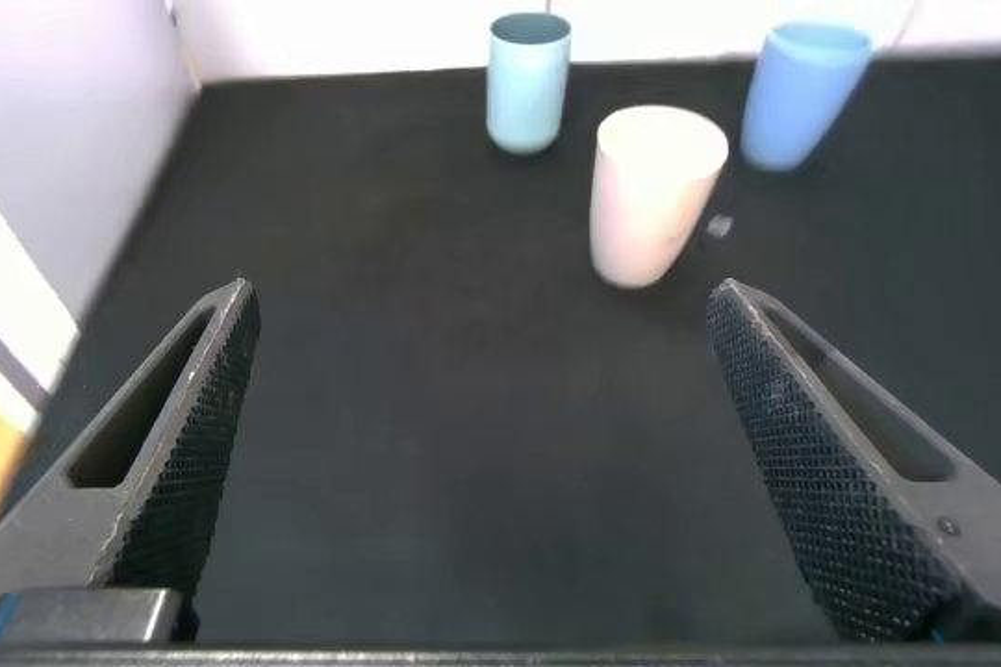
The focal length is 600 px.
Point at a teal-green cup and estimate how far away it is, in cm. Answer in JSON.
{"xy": [527, 82], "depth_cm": 49.2}
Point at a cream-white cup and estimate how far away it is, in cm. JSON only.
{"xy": [651, 191], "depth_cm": 35.6}
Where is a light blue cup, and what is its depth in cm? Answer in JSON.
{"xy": [803, 93], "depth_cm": 45.2}
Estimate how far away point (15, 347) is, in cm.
43.8
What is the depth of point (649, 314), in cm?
40.9
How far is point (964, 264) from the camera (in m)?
0.430
